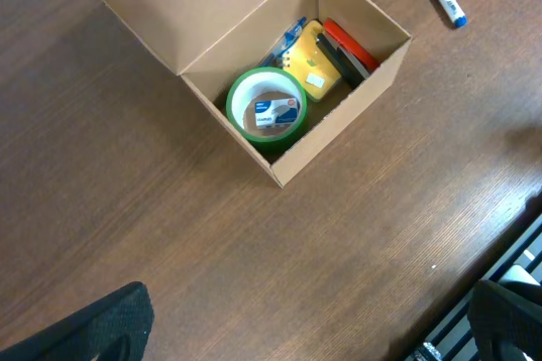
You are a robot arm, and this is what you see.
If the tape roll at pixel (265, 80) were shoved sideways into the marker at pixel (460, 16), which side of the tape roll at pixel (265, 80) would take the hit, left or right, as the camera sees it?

Right.

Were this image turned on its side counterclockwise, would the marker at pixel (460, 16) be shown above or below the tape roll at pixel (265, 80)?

Above.

